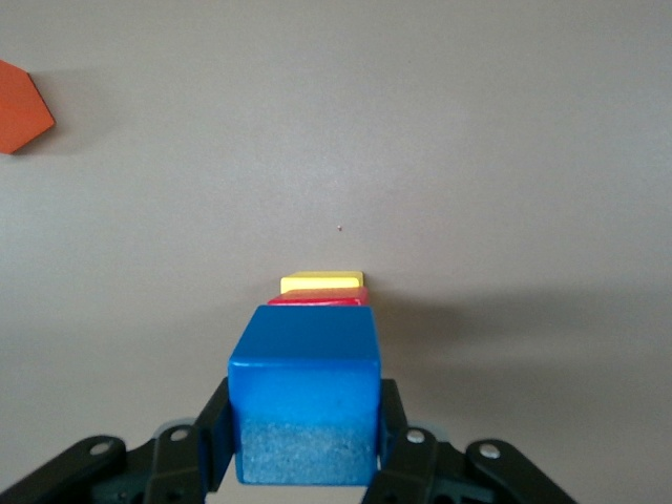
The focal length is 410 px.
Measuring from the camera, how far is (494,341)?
0.954 ft

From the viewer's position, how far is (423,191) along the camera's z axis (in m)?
0.292

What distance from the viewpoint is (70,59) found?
1.055 feet

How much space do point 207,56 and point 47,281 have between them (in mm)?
225

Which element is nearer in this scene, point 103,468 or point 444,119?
point 103,468

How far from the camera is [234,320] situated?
314 millimetres

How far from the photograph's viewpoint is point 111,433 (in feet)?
1.089

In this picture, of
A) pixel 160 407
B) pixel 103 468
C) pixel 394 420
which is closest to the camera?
pixel 103 468

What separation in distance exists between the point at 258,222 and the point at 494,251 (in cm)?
17.3

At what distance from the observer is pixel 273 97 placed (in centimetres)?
30.2

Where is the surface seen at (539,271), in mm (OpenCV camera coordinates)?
(141, 13, 285)

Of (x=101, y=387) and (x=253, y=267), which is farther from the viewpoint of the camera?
(x=101, y=387)

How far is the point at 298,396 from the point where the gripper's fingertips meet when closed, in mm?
31

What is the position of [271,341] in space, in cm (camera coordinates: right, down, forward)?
(-2.4, 3.2, 14.8)

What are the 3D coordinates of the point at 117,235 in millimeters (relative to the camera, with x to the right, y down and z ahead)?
(-177, -14, 323)

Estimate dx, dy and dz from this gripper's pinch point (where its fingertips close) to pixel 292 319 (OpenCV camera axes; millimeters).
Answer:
(-8, -32, 5)

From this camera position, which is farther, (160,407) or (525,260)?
(160,407)

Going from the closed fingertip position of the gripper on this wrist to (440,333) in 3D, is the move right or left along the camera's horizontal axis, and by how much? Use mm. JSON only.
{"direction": "right", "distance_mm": 85}

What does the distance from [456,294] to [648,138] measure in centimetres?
16.6

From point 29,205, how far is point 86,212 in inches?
2.04

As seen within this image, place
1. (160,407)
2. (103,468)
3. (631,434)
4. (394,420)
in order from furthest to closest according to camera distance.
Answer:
(160,407)
(631,434)
(394,420)
(103,468)

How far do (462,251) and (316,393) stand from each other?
0.620 ft

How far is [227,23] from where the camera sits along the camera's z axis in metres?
0.304

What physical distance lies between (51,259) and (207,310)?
0.461 feet

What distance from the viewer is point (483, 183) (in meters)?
0.287

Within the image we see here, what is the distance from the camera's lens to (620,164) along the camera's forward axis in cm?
27.5

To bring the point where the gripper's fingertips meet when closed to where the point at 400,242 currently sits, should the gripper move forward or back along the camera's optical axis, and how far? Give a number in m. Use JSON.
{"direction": "forward", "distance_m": 0.132}
